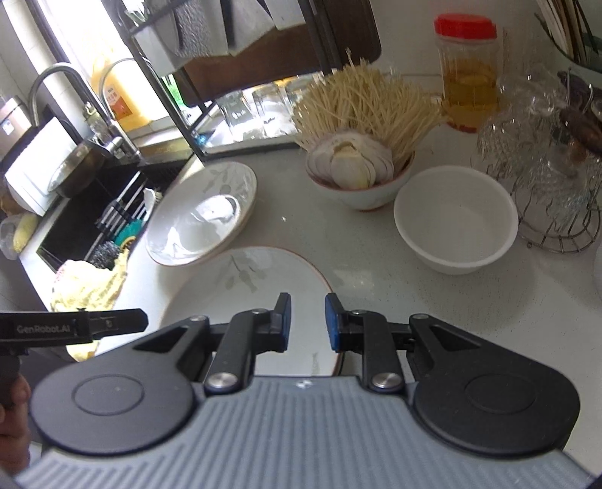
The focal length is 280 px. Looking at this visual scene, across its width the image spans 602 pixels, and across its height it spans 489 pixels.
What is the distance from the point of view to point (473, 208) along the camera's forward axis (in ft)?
0.843

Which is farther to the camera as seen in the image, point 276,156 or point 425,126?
point 276,156

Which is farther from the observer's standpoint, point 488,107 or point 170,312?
point 488,107

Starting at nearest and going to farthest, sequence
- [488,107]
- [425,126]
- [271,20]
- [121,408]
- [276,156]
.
[121,408] → [425,126] → [271,20] → [488,107] → [276,156]

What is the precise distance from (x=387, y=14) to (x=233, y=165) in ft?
1.133

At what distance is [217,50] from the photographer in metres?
0.316

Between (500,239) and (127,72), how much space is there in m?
0.918

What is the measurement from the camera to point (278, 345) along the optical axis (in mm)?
96

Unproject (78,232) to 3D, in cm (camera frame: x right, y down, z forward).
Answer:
(-84.2, -3.5, 81.5)

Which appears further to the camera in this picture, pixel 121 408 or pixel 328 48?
pixel 328 48

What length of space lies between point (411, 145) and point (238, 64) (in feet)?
1.087

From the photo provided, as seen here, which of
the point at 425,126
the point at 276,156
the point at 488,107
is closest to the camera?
the point at 425,126

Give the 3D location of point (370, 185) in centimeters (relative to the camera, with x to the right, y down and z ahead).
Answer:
(6.5, -5.4, 25.2)

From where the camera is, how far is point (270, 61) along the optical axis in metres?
0.379

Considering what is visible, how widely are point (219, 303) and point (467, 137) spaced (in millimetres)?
397

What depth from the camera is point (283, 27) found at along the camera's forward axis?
271 millimetres

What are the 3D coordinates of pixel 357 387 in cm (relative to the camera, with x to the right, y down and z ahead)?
(1.2, 3.2, 5.5)

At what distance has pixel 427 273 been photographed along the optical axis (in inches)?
9.93

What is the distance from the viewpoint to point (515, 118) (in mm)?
184

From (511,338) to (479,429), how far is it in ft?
0.722

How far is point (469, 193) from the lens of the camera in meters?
0.254

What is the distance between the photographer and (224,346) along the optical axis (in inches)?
2.90

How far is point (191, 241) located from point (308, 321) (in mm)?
227
